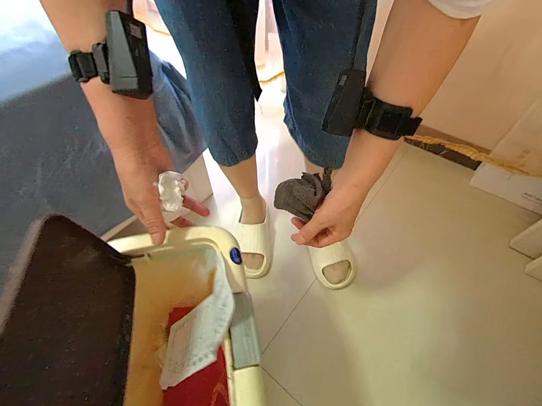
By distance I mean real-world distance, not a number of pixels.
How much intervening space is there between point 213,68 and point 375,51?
0.814 feet

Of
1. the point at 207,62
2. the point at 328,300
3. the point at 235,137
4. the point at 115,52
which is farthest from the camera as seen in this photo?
the point at 328,300

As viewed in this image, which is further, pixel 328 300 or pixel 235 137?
pixel 328 300

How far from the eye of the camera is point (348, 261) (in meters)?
0.665

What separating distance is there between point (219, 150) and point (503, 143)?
0.839 metres

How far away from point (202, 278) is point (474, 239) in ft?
2.839

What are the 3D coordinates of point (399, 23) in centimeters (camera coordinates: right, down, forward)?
(12.9, -18.0, 25.7)

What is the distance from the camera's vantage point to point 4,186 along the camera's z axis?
397 mm

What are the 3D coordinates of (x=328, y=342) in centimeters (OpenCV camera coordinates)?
(13.2, 32.0, 59.0)

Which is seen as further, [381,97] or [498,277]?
[498,277]

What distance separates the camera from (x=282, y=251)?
705 millimetres

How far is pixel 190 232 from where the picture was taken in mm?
335

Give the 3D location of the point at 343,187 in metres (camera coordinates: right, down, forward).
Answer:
(0.093, -0.020, 0.328)

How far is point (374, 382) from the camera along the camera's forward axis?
0.532 m

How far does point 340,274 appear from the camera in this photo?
646mm

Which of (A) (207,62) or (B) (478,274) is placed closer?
(A) (207,62)

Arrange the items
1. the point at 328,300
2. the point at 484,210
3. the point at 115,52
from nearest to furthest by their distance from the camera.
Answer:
the point at 115,52
the point at 328,300
the point at 484,210

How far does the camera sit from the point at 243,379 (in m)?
0.242

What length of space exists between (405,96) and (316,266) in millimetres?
481

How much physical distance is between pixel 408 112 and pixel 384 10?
11.9 cm

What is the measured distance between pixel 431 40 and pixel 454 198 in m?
0.832

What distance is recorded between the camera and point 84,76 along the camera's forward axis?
0.852ft

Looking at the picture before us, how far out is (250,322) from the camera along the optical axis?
27.2 centimetres
